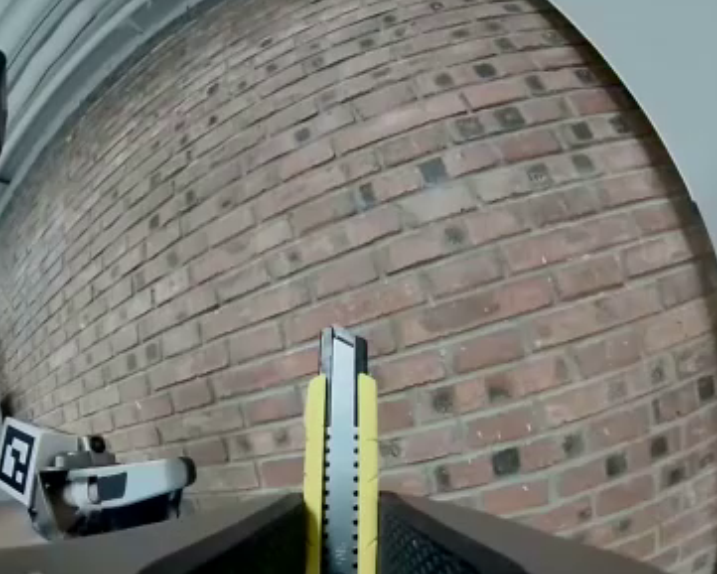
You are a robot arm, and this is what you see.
deeper object, the utility knife @ (338, 426) vs the spot at (161, 273) ... the spot at (161, 273)
farther from camera (the spot at (126, 513) vs the spot at (167, 443)) ... the spot at (167, 443)
range the spot at (217, 304) to the utility knife @ (338, 426) ... 511 mm
